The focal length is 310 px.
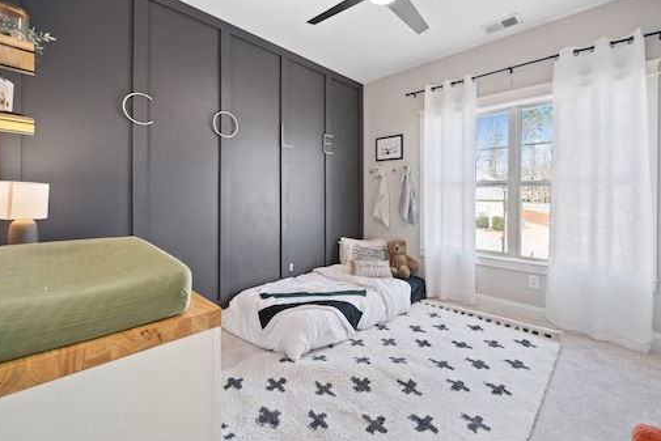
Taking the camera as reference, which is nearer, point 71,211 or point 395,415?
point 395,415

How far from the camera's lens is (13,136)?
1.96 m

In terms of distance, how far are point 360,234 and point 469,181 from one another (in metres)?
1.68

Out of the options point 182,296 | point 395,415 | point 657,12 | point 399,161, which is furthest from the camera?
point 399,161

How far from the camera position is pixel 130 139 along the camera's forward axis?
2.38 metres

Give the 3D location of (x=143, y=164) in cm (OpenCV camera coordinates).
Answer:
(-141, -44, 243)

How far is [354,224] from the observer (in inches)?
167

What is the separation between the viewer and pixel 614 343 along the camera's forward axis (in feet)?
7.75

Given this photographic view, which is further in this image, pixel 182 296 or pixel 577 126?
pixel 577 126

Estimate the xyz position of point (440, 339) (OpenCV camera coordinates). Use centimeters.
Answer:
(89, 94, 247)

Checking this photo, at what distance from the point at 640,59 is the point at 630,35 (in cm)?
25

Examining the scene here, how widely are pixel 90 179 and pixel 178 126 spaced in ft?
2.43

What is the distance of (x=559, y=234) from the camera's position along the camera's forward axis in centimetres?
261

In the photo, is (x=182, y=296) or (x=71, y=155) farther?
(x=71, y=155)

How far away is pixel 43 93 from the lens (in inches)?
81.0

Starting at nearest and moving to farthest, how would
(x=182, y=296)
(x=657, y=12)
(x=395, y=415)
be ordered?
(x=182, y=296) → (x=395, y=415) → (x=657, y=12)

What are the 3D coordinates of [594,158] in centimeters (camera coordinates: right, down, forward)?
(214, -50, 238)

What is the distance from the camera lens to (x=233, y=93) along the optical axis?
295 cm

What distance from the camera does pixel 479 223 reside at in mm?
3295

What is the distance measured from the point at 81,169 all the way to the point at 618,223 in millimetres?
3969

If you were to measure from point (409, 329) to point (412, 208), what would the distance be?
4.89 feet

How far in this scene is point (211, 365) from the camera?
87 centimetres

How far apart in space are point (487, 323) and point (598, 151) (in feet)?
5.59
